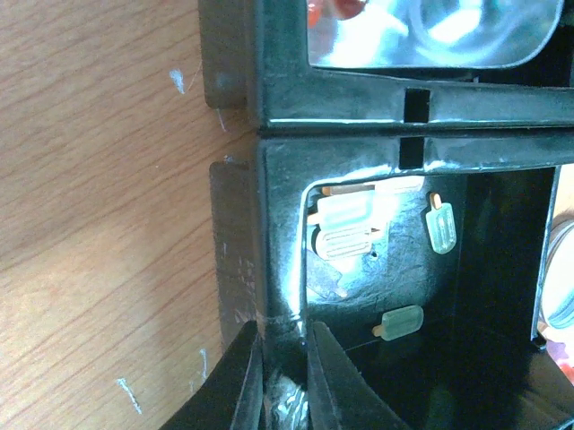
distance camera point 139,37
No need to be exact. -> It's 5 in away.
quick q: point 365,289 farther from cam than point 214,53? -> Yes.
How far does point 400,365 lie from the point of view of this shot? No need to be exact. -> Its depth is about 7 in.
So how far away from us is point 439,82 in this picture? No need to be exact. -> About 3 in.
